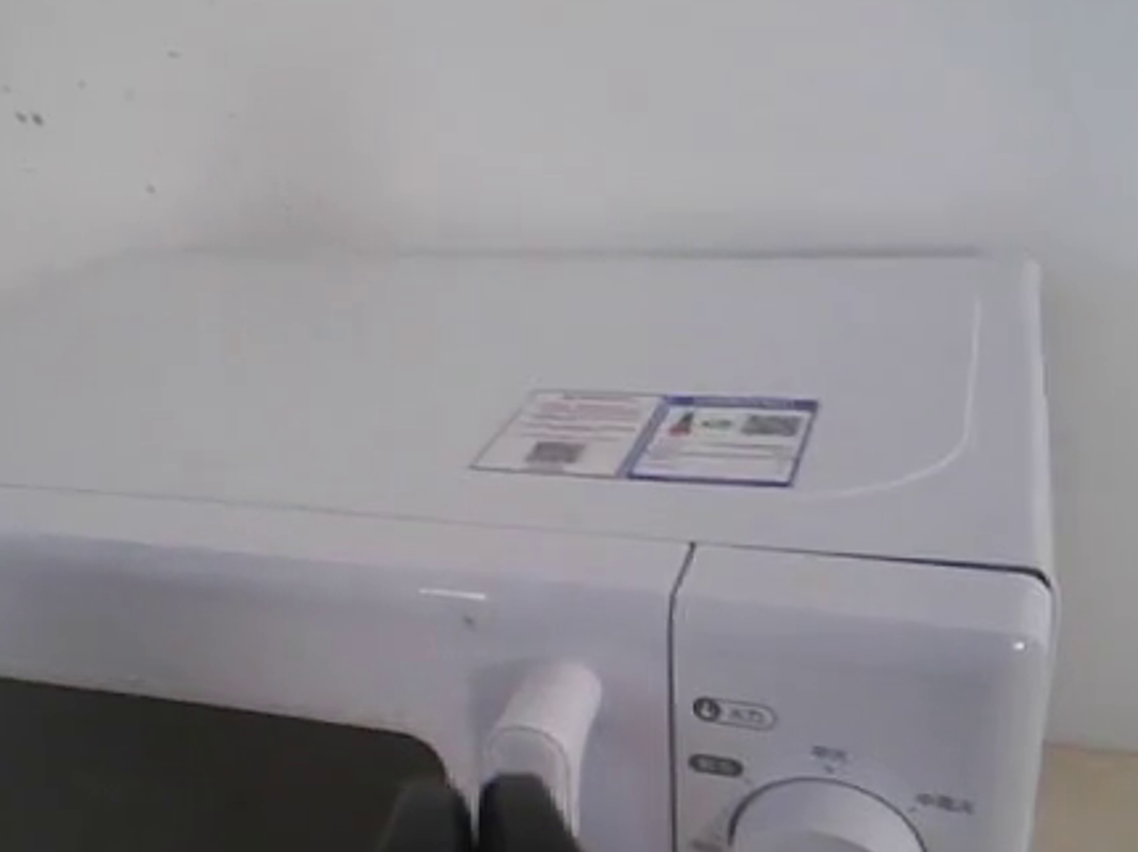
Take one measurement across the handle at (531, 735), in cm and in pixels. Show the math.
True span ≈ 2.3 cm
Opposite edges: (491, 727), (587, 746)
Span in the image = √((587 − 491)² + (746 − 727)²) = 98 px
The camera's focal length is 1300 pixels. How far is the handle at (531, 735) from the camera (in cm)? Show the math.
Depth = focal length × true span / span in the image = 1300 × 2.3 / 98 = 30.5 cm
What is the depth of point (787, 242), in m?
0.591
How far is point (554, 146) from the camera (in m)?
0.605
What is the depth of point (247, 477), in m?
0.383
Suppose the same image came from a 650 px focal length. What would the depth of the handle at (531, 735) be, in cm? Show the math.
Depth = focal length × true span / span in the image = 650 × 2.3 / 98 = 15.3 cm
